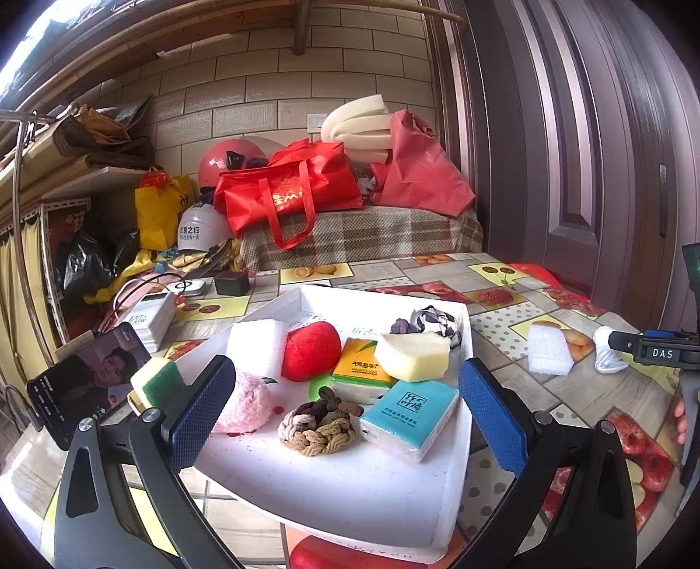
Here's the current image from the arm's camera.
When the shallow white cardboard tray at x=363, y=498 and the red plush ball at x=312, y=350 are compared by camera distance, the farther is the red plush ball.
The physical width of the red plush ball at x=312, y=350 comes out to 5.6 cm.
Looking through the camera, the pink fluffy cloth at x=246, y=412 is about 17.4 cm away.
